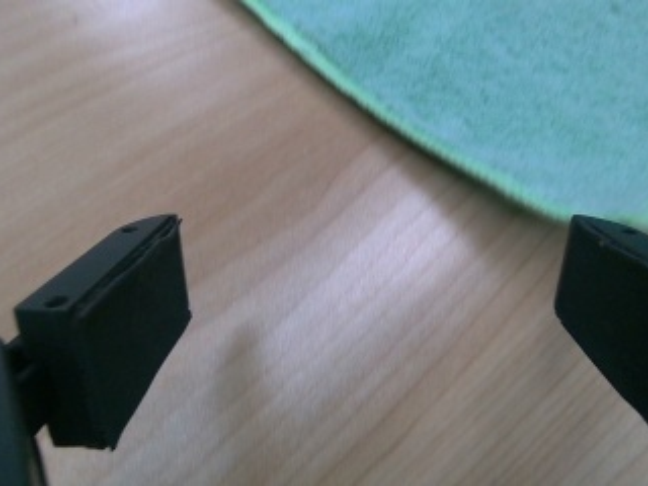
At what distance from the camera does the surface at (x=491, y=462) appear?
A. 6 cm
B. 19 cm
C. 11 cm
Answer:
C.
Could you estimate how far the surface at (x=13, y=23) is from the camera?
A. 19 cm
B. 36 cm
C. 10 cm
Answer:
A.
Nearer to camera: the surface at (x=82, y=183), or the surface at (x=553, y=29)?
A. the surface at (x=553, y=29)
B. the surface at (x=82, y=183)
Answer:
B.
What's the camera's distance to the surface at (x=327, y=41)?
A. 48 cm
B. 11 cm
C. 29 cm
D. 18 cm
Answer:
D.
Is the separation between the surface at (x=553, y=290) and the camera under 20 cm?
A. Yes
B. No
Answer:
A.
